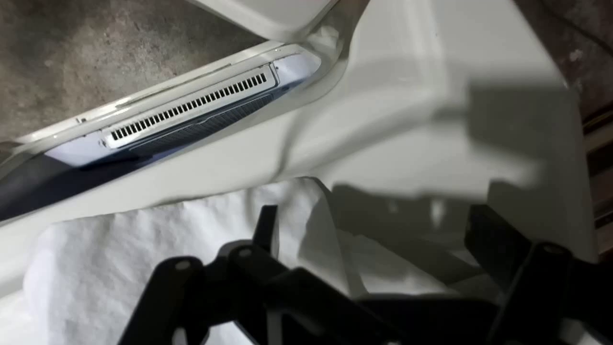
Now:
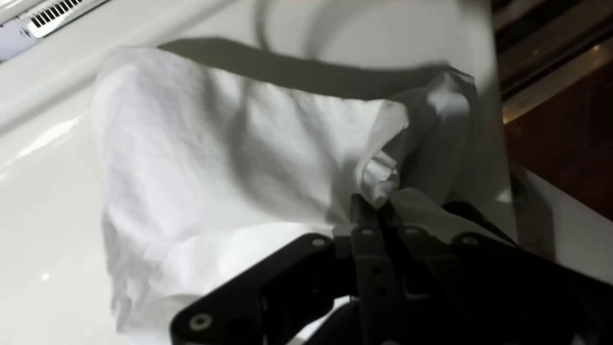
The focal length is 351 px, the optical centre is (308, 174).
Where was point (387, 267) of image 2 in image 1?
on the gripper
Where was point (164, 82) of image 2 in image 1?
hidden
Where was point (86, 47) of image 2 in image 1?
[162, 193]
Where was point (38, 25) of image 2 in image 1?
[116, 138]
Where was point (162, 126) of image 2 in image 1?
hidden
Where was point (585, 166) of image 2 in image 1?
out of view
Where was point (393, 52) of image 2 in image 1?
hidden
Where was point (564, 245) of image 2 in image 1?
out of view
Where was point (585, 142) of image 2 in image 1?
out of view
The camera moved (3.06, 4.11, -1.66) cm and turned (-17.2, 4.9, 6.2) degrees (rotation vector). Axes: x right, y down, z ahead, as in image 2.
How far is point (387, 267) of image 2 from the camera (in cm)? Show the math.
In image 1: it moves with the camera, so can't triangulate
Depth: about 10.0 cm
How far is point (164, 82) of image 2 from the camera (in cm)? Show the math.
In image 1: hidden, so can't triangulate
Depth: about 17.7 cm
